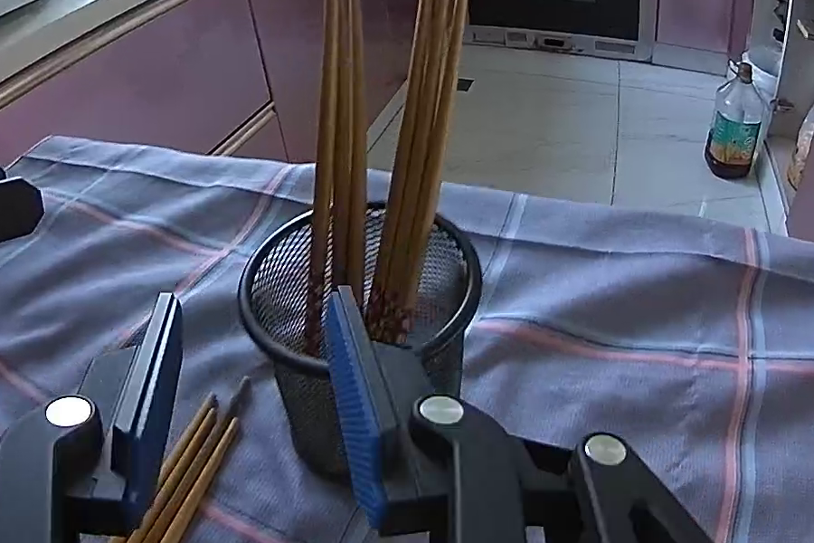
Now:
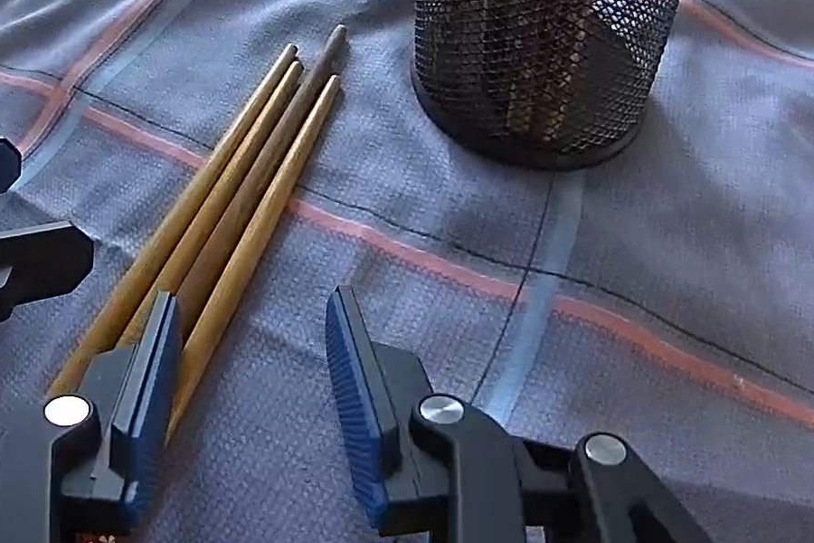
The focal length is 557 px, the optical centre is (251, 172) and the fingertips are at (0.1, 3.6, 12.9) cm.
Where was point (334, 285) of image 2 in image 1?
out of view
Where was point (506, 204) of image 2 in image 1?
[327, 515]
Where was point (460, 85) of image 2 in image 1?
[311, 427]
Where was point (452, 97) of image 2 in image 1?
[306, 436]
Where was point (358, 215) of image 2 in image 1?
[241, 517]
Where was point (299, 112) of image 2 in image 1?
[211, 446]
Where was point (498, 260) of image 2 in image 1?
out of view
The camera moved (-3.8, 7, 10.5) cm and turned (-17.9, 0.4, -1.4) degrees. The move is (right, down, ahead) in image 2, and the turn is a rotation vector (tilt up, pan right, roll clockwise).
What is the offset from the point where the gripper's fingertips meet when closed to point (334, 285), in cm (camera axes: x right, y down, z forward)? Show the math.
Match in image 1: out of view, so can't triangulate
Estimated depth ≈ 13.6 cm
Right of the camera = (x - centre x) × depth / focal length = (334 - 251) × 13.6 / 557 = 2.0 cm
Down from the camera = (y - centre y) × depth / focal length = (285 - 172) × 13.6 / 557 = 2.8 cm
From the fingertips = (right, down, depth) - fingertips = (2.0, 2.8, 13.6) - (0.1, 3.6, 12.9) = (1.9, -0.8, 0.7) cm
If I closed now, would that point be between the fingertips? maybe
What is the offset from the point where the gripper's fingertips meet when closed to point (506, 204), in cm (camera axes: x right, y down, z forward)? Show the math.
Match in image 1: (327, 515)
Lens distortion: noticeable, but triangulation still works here
Corrected for the turn = (327, 515) rotated by (17.9, -0.4, 1.4) degrees = (308, 309)
Disparity in x = 308 - 506 = -198 px
Pixels from centre = 308 - 251 = 57 px
Depth = (focal length × move right - pixels from centre × move ahead) / disparity = (557 × (-3.8) - 57 × 10.5) / (-198) = (-2116.6 - 598.5) / (-198) = -2715.1 / (-198) = 13.7 cm
Right of the camera ≈ 6.8 cm
Down from the camera ≈ 0.8 cm
From the fingertips = (right, down, depth) - fingertips = (6.8, 0.8, 13.7) - (0.1, 3.6, 12.9) = (6.7, -2.8, 0.8) cm
If I closed now, would that point be between the fingertips? no
